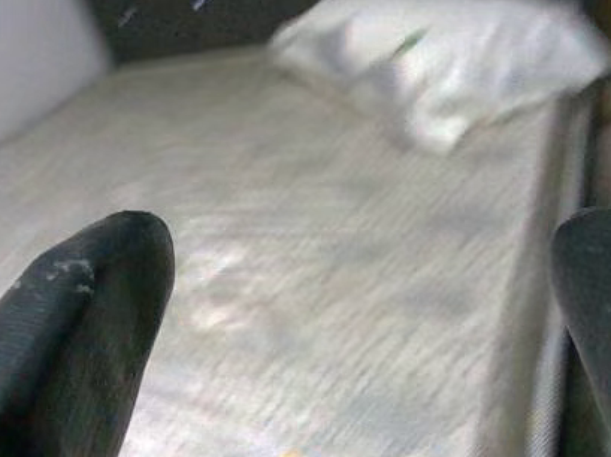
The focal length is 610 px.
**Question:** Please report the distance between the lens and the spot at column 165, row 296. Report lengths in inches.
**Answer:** 4.0in

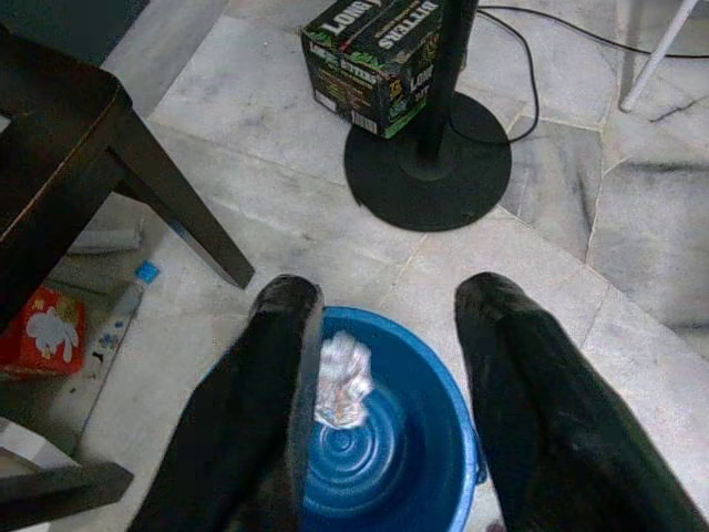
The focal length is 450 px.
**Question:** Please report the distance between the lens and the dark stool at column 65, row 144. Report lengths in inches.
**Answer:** 12.2in

